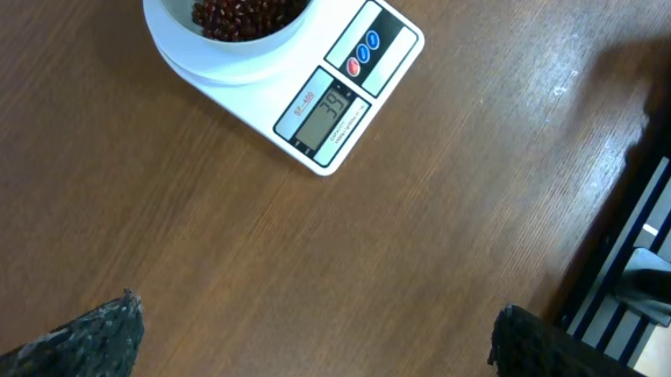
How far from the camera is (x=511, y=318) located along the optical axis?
0.307ft

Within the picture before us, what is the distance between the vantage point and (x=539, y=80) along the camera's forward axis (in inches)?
13.55

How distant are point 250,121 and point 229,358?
0.199m

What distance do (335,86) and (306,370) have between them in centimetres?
23.9

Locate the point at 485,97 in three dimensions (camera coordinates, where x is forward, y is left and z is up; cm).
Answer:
(34.1, -13.4, 8.2)

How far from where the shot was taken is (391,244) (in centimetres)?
32.6

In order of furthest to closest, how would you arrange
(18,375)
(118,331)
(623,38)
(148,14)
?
(623,38) → (148,14) → (118,331) → (18,375)

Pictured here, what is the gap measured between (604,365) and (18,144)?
0.421 meters

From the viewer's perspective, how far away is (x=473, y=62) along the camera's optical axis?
0.343 metres

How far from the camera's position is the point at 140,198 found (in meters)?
0.322

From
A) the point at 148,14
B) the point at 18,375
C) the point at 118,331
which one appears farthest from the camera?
the point at 148,14

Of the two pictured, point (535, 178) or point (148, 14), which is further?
point (535, 178)

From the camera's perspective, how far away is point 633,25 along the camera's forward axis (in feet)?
1.156

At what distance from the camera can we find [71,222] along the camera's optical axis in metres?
0.318

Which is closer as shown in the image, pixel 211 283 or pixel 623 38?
pixel 211 283

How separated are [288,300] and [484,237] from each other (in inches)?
6.95

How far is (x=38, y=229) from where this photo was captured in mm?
316

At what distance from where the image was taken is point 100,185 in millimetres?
322

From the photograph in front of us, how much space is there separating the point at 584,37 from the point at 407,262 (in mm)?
262

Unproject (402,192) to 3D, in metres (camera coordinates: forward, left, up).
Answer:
(0.331, -0.058, -0.004)

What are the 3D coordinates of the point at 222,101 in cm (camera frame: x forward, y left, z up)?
(30.6, 9.2, 7.1)

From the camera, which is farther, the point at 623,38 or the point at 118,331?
the point at 623,38

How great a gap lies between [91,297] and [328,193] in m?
0.221
